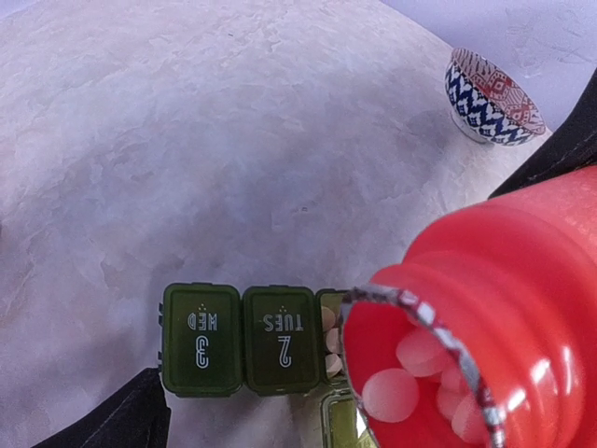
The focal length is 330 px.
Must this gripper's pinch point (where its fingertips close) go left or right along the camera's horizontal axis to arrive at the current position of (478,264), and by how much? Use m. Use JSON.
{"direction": "right", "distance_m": 0.022}

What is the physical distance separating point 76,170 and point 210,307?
11.5 cm

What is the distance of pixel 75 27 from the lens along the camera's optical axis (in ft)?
0.706

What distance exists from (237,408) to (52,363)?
82 millimetres

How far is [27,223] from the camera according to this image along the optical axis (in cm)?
12.8

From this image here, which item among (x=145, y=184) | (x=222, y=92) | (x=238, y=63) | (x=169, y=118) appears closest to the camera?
(x=145, y=184)

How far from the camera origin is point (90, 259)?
0.132m

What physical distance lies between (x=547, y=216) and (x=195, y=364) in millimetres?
108

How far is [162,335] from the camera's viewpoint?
4.10 inches

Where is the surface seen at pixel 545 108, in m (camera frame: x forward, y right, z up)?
(0.453, 0.442, 0.208)

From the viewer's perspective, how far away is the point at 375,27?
0.364 m

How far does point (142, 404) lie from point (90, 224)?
99 mm

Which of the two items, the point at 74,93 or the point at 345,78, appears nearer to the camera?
the point at 74,93

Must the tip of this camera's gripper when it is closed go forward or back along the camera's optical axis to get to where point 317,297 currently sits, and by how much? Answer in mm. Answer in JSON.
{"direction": "forward", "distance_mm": 35}

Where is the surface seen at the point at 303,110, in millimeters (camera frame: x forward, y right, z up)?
(227, 3, 81)

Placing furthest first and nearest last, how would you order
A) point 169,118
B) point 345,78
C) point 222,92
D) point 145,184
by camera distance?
point 345,78, point 222,92, point 169,118, point 145,184

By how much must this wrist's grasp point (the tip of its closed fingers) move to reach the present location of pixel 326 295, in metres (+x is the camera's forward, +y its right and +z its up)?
(0.037, 0.010, 0.022)

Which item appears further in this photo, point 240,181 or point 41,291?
point 240,181

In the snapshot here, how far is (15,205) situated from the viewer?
130 mm

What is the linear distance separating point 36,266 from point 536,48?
2.213ft

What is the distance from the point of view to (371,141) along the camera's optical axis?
23.1 centimetres

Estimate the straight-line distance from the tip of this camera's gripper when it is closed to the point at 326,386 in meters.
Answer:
0.033

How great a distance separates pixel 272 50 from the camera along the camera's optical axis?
26.1 cm

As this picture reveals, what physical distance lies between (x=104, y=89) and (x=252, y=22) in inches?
6.56

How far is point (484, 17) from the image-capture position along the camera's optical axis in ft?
1.389

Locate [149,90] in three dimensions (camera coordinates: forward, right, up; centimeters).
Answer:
(19.6, -10.2, 9.2)

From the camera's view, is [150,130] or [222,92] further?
[222,92]
